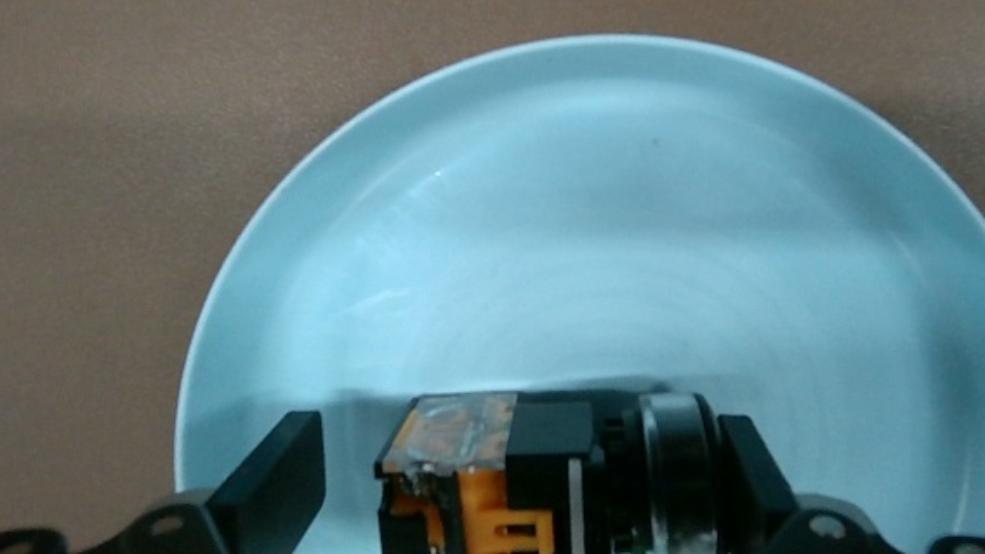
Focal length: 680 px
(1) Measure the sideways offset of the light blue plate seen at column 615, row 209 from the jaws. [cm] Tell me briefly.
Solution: For the light blue plate: 2.2 cm right.
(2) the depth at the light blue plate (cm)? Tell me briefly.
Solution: Around 14.8 cm.
